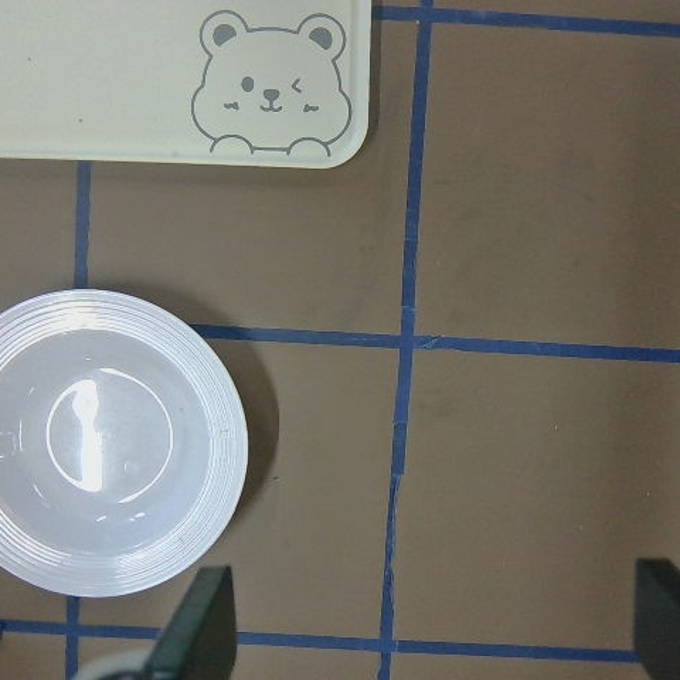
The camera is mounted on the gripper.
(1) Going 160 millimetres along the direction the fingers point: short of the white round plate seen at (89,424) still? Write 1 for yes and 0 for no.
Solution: 1
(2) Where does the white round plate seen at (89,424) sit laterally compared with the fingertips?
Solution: 233 millimetres to the left, roughly.
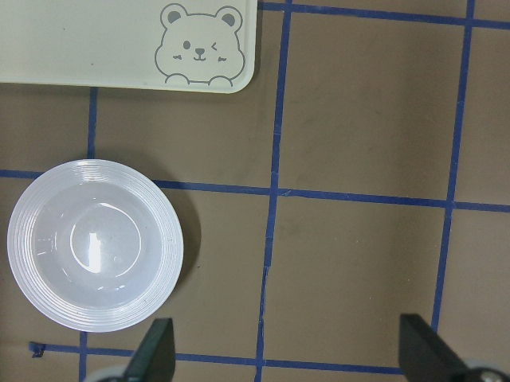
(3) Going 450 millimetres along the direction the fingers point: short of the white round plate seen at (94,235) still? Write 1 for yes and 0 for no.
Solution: 0
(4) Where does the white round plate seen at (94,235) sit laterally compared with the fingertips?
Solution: 231 millimetres to the left, roughly.
